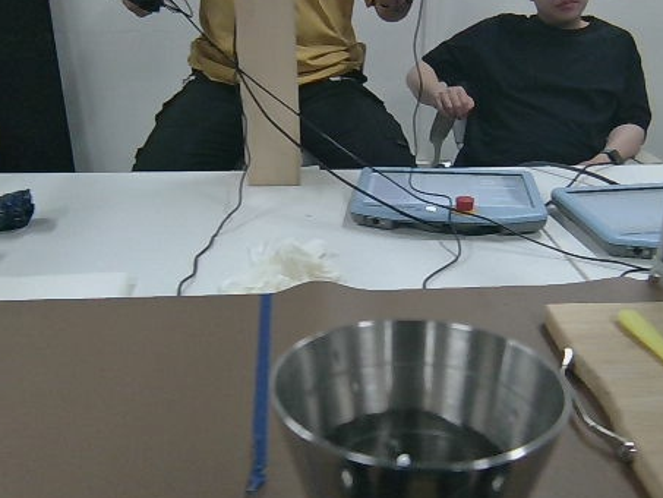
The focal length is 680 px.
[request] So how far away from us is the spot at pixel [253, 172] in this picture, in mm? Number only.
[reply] 1194
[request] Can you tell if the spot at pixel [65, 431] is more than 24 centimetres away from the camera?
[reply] yes
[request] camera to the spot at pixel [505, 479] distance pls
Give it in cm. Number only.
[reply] 16.7
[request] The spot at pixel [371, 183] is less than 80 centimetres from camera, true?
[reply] no
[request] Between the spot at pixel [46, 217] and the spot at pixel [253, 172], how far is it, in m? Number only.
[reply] 0.342
